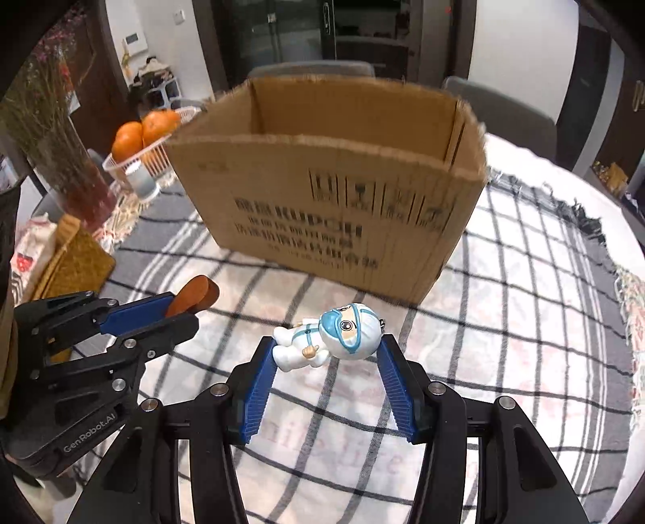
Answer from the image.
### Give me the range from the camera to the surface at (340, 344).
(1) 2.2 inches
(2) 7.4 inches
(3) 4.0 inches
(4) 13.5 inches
(3) 4.0 inches

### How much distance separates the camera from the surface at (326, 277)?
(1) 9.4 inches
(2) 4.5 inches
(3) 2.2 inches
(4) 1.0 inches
(1) 9.4 inches

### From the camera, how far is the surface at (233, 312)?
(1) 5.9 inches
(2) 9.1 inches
(2) 9.1 inches

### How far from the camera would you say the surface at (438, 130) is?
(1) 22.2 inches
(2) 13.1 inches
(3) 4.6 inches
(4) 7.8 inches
(4) 7.8 inches

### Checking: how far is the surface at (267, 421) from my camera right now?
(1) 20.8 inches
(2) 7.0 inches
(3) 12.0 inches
(2) 7.0 inches

